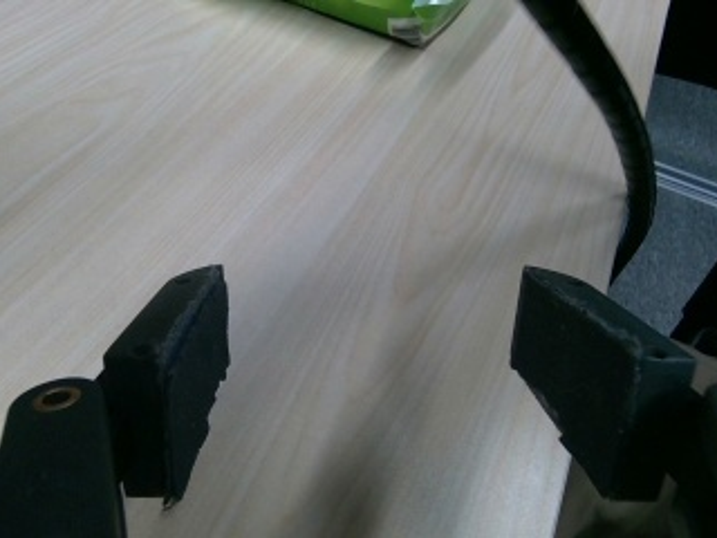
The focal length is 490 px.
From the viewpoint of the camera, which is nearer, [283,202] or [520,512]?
[520,512]

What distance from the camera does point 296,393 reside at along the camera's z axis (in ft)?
0.52

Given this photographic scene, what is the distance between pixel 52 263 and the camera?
0.17 m

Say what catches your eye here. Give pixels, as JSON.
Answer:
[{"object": "black cable", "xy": [619, 124]}]

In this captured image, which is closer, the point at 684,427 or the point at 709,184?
the point at 684,427

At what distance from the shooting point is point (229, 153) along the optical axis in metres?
0.22

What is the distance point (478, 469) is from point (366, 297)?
0.07m

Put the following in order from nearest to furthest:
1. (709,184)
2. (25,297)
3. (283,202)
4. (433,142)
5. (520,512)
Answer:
(520,512) < (25,297) < (283,202) < (433,142) < (709,184)

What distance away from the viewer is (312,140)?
0.23 meters

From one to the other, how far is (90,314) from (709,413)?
0.560ft

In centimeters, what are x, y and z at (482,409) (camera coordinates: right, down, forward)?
(4.0, 4.6, 16.1)

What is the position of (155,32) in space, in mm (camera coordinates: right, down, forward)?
(-115, -134, 267)

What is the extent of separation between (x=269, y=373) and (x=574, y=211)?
0.488 feet

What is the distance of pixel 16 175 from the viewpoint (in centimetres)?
19.7

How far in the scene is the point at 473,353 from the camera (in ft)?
0.57

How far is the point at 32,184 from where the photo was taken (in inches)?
7.66

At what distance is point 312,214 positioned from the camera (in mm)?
202

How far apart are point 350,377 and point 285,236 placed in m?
0.06
